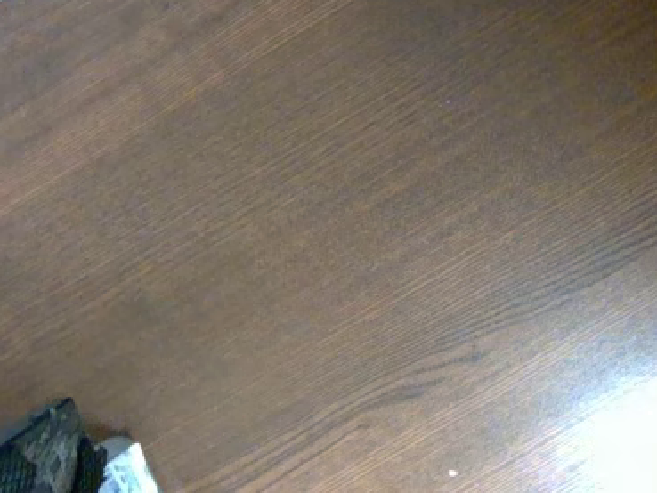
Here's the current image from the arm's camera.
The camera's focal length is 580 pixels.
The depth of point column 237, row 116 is 43.5 cm.
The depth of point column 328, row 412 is 42.1 cm.
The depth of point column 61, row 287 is 44.1 cm.
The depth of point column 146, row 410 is 43.2 cm.
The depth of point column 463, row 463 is 41.2 cm.
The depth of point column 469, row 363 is 41.4 cm.
